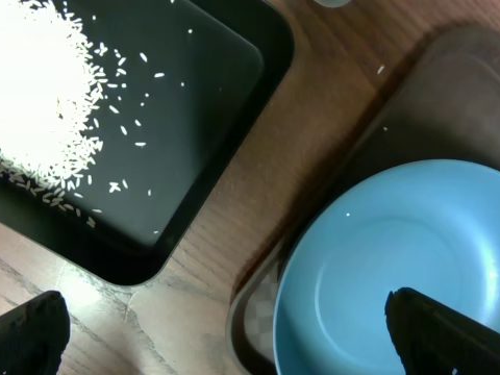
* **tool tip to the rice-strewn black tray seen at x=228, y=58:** 180 mm.
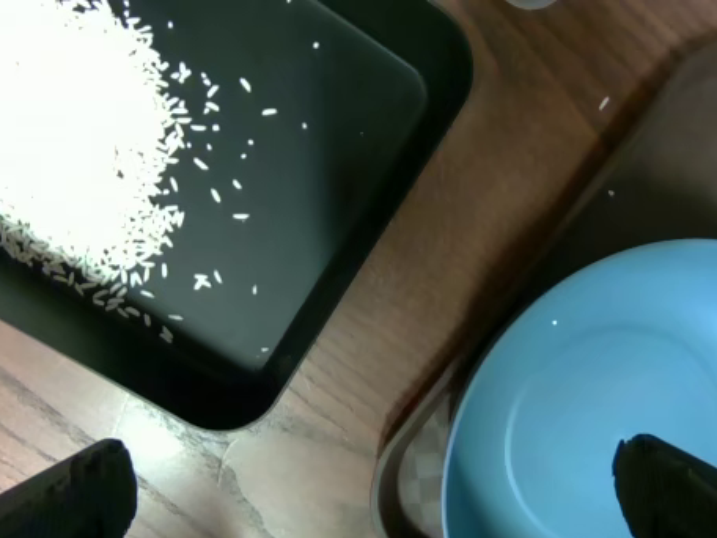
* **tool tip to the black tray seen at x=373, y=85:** 180 mm.
